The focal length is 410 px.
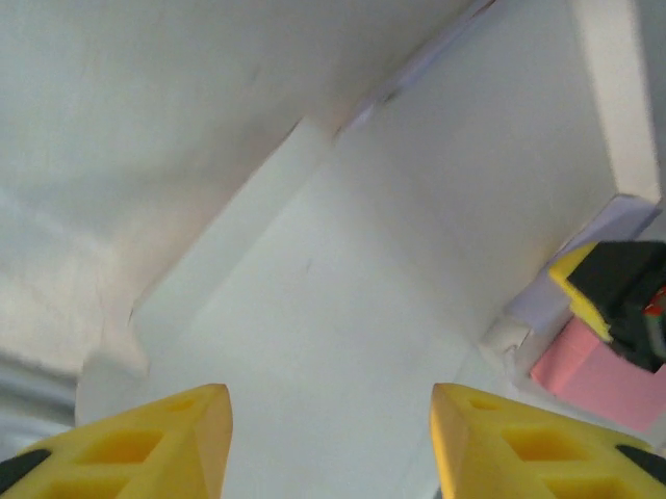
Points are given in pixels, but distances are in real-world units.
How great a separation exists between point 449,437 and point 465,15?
209mm

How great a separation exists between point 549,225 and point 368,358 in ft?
0.539

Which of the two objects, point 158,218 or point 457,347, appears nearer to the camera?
point 158,218

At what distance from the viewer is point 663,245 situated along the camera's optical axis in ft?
0.779

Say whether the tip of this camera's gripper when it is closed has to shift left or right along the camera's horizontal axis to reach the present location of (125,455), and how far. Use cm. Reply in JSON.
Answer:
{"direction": "left", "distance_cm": 3.7}

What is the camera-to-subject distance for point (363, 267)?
249 mm

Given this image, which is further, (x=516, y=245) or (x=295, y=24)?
(x=516, y=245)

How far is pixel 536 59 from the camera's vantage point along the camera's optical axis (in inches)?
9.28

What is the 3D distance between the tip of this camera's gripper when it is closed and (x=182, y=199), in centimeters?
13.6

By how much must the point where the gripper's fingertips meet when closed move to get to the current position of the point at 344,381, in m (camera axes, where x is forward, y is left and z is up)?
(0.190, -0.012, -0.055)

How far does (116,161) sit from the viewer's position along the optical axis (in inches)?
6.94

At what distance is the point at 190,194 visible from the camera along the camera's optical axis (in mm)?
194

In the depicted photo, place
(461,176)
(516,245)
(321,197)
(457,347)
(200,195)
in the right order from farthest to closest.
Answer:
(457,347) > (516,245) > (461,176) > (321,197) > (200,195)

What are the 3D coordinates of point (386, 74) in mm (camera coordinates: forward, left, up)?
(206, -30, 89)

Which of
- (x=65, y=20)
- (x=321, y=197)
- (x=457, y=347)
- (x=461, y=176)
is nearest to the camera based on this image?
(x=65, y=20)

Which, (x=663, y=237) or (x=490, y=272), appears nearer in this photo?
(x=490, y=272)

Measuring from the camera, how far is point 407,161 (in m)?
0.231

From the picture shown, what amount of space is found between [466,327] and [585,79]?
0.605ft

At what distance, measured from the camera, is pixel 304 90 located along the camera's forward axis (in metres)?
0.194

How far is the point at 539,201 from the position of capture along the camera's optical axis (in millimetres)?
283

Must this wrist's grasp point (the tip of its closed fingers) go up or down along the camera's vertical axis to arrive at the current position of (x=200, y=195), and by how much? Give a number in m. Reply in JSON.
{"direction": "up", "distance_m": 0.062}

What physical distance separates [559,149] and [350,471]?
286 millimetres

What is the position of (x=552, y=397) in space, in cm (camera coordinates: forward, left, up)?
(40.1, -22.3, -14.5)

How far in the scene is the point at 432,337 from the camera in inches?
11.74

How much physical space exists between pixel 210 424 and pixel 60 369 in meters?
0.170

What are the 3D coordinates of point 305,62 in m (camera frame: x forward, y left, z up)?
(0.189, 0.010, 0.088)

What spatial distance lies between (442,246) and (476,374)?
0.444 ft
